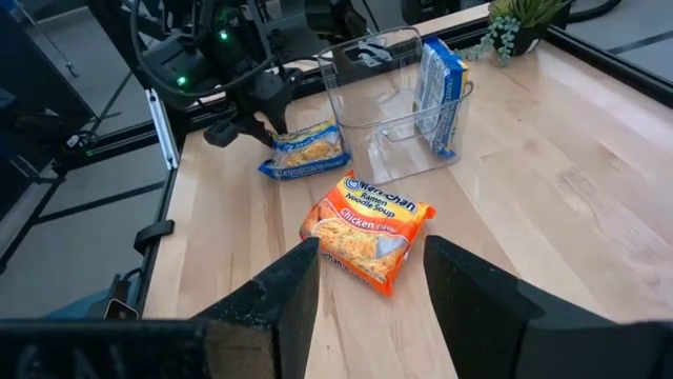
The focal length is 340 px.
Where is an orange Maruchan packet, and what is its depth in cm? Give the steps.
Location: (365, 222)
Edges: (342, 267), (383, 192)
Size in the image = √((383 - 342)² + (267 - 192)²) = 85 px
Real size ≈ 10.2 cm
Distance from the camera = focal length · real size / size in the image = 340 · 10.2 / 85 = 40.8 cm
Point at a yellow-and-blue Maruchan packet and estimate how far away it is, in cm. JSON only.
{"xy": [443, 72], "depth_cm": 41.1}
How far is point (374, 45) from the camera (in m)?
0.584
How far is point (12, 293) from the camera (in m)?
1.771
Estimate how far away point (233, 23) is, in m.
0.436
